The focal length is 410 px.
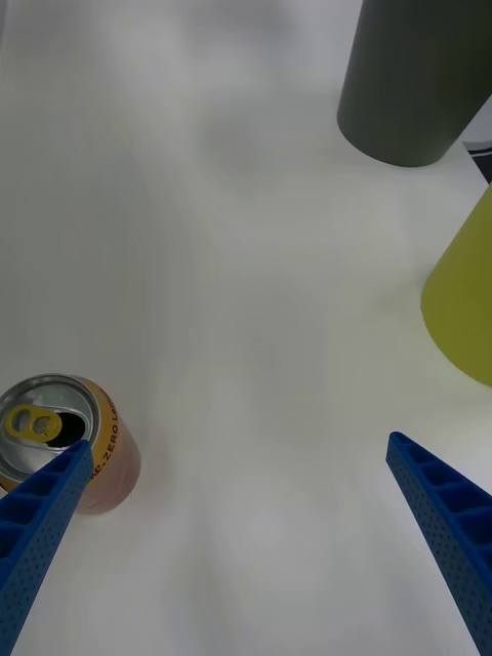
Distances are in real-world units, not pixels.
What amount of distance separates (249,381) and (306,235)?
0.191 m

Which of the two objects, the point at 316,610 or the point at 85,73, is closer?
the point at 316,610

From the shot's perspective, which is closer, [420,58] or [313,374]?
[313,374]

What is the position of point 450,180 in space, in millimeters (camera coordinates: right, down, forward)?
(273, -197, 522)

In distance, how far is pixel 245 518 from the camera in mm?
301

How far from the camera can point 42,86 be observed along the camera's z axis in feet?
1.730

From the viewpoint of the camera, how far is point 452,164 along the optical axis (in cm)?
53.9

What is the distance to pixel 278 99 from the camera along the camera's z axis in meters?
0.575

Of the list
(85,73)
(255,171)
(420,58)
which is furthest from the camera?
(85,73)

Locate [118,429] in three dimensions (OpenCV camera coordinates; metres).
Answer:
(-0.066, 0.053, 0.216)

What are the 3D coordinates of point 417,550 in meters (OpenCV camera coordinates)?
(0.134, 0.168, 0.304)

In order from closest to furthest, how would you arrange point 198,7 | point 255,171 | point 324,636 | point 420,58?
1. point 324,636
2. point 420,58
3. point 255,171
4. point 198,7

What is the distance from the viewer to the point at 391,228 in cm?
47.0

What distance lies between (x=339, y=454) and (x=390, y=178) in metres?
0.364

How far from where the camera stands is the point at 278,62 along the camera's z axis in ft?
2.053

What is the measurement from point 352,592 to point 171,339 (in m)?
0.243

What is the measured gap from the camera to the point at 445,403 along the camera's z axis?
367 millimetres

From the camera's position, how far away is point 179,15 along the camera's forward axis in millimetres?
659

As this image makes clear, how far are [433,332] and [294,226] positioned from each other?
0.186 m

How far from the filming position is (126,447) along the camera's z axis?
24.3cm

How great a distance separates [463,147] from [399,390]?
404 mm

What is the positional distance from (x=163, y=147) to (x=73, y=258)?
0.196 meters

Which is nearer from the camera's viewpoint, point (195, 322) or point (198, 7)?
point (195, 322)
